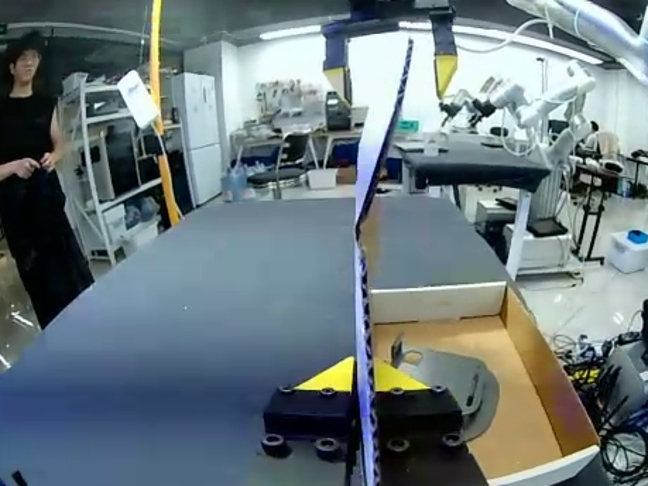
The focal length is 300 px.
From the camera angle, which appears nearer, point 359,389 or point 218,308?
point 359,389

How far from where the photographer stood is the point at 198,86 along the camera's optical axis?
364.3 centimetres

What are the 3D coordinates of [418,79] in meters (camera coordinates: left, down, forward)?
(-1.399, -2.589, 4.020)

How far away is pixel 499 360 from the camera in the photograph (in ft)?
0.675

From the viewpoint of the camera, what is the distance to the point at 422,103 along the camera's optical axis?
4.146m

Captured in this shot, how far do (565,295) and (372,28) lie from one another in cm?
187.3

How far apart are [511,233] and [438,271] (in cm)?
147.1

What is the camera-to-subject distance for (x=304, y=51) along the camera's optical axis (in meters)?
4.197

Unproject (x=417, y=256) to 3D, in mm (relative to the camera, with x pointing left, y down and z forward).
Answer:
(-132, 19, 409)

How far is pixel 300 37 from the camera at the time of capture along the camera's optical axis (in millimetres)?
4106

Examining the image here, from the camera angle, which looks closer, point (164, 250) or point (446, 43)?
point (446, 43)

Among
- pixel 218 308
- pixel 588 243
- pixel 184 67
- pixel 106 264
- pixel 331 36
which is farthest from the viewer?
pixel 184 67

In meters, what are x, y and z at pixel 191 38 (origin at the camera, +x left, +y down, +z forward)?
(2.340, -3.375, 3.769)

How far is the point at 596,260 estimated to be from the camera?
5.227ft

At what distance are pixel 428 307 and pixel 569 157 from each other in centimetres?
190.1

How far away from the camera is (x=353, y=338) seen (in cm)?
27.2

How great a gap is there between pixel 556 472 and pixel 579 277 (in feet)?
7.034

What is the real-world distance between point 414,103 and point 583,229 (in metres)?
3.416

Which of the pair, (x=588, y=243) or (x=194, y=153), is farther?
(x=194, y=153)

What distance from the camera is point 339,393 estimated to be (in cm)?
8.3

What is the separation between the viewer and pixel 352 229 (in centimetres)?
52.5

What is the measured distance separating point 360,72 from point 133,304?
188.20 inches

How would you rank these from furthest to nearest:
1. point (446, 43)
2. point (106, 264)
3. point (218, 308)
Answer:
point (106, 264) → point (218, 308) → point (446, 43)
